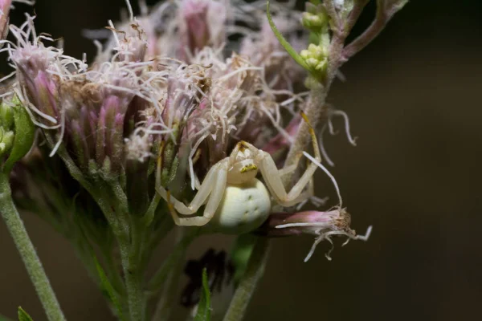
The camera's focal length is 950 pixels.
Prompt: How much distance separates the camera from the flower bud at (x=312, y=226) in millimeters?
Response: ~89 millimetres

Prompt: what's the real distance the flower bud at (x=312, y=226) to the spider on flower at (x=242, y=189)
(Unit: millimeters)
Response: ~8 millimetres

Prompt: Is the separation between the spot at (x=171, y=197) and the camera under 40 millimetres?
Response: nope

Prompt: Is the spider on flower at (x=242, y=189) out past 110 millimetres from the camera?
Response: nope

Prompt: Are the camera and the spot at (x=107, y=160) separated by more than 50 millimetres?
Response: yep

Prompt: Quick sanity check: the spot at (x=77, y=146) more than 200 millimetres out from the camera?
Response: nope

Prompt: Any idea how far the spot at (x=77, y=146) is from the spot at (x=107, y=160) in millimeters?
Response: ~3 millimetres

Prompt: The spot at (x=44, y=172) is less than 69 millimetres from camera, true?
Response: nope

